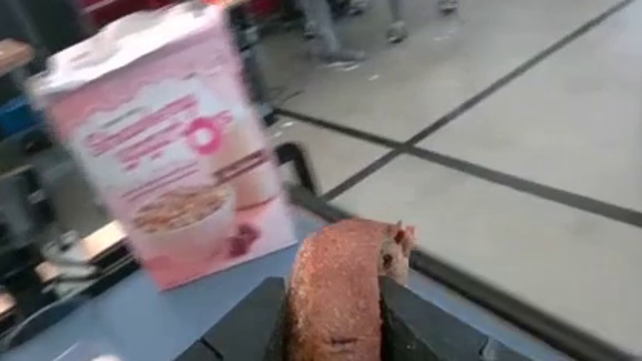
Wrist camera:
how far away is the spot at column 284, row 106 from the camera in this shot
10.8 feet
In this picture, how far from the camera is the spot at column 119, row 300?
2.0 feet
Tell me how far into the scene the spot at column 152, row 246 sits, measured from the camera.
1.9 feet
